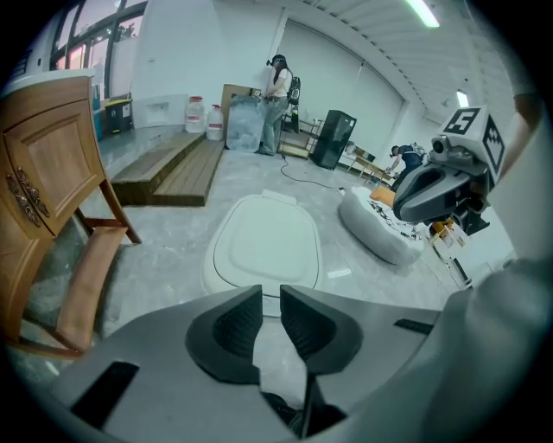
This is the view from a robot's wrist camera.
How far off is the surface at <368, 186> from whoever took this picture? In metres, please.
2.58 metres
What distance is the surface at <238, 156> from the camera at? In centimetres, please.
164 centimetres
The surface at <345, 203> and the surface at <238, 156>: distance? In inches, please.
58 inches
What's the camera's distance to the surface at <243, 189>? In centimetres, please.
108 centimetres
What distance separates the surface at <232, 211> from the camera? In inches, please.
11 inches
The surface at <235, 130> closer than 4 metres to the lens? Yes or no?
yes
